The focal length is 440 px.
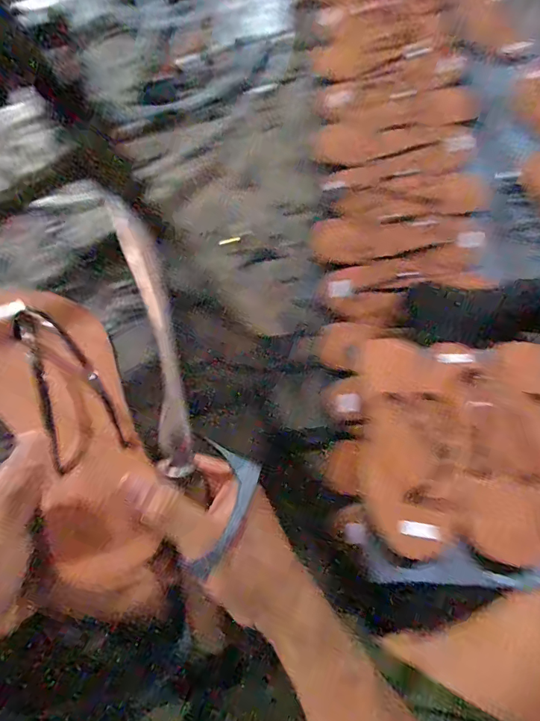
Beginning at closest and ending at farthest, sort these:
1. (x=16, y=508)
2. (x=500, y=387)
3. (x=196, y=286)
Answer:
(x=16, y=508)
(x=500, y=387)
(x=196, y=286)

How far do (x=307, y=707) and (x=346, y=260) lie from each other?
1.737 feet

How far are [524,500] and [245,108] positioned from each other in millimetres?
704

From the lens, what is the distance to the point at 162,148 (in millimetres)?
715

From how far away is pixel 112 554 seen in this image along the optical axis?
28.5 cm

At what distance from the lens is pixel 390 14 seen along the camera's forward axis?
76.5cm

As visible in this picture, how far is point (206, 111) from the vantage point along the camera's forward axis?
743 mm

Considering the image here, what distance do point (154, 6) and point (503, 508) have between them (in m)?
0.907

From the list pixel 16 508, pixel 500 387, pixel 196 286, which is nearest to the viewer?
pixel 16 508

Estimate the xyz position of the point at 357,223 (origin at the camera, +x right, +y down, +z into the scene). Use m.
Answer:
(0.132, -0.207, 0.672)

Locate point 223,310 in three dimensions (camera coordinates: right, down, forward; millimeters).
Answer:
(-68, -73, 646)

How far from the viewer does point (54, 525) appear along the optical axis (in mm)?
278

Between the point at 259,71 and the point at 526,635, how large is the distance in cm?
86.8

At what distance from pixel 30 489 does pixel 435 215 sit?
649mm

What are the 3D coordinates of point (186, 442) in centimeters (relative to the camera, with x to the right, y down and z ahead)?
(-5.5, 5.4, 29.2)

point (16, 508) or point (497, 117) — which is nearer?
point (16, 508)

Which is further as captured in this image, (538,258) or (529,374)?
(538,258)

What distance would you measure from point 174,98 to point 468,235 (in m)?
0.522

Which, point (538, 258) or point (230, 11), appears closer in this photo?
point (538, 258)

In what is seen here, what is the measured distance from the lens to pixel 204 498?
29.5cm

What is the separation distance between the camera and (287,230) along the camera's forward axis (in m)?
0.684

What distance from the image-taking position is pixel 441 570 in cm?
39.8

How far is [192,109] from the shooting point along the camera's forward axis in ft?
2.424
